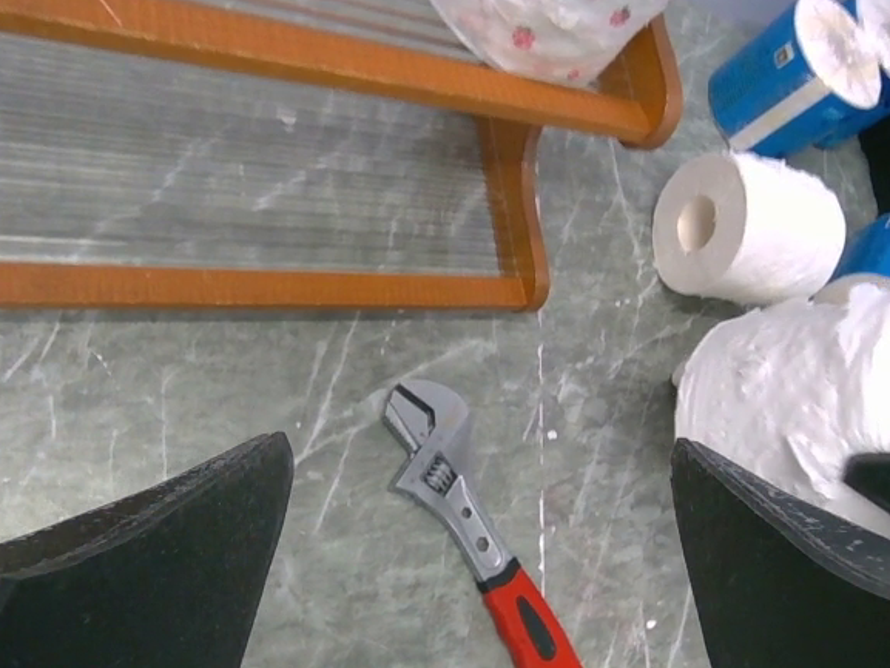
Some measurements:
**Question:** If the printed roll @ x=799, y=79 were nudged slightly leftward in the image, would it get farther sideways from the orange handle @ x=546, y=661?
**Answer:** no

**Question:** If I'm facing the camera, should I look to my left or right of the printed roll @ x=799, y=79 to find the orange handle @ x=546, y=661?
**Answer:** right

